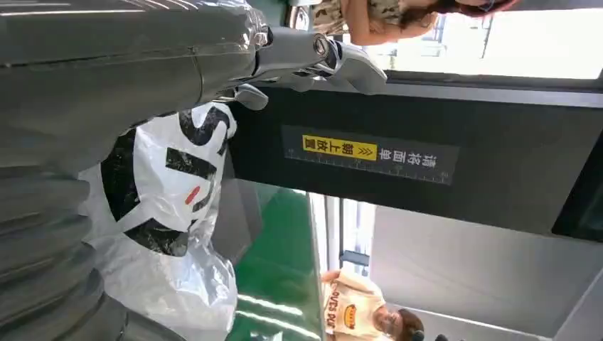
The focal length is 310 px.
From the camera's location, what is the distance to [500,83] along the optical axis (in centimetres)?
264.7

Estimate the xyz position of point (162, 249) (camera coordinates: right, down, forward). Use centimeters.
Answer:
(-11.1, 5.9, 23.3)

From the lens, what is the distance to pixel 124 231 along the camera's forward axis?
0.716ft

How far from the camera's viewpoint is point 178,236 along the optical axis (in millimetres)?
246

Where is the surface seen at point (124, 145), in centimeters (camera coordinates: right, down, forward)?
(-12.3, -1.8, 20.5)

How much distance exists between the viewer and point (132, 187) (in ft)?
0.70

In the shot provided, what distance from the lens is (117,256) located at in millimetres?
218

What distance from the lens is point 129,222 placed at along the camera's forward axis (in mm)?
218

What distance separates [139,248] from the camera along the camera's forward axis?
0.733 ft

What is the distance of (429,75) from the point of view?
2887 mm

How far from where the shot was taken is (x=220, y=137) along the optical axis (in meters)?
0.28

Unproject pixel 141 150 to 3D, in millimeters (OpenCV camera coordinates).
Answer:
(-114, -15, 210)
